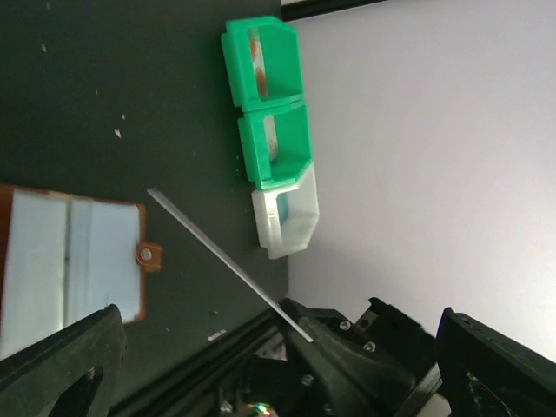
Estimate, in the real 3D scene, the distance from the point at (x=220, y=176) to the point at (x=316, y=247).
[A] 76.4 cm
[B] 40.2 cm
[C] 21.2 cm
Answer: B
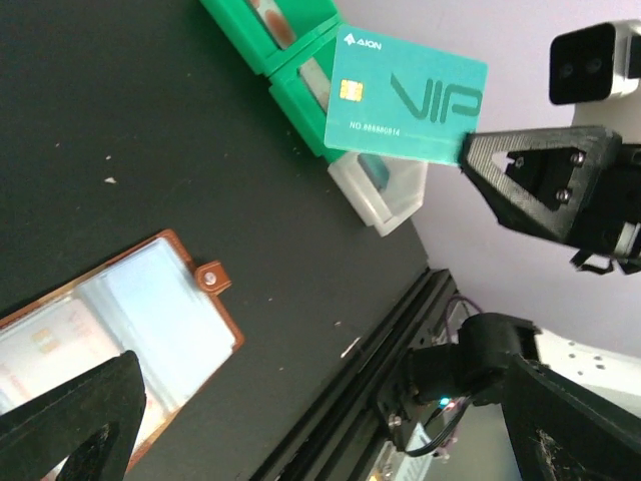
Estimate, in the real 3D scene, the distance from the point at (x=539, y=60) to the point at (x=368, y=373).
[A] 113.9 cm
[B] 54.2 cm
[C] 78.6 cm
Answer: B
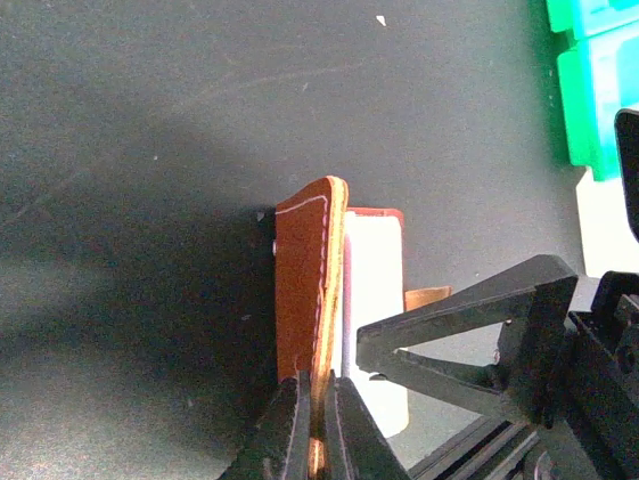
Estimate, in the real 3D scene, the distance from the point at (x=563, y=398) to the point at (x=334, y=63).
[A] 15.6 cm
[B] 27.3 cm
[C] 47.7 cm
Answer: A
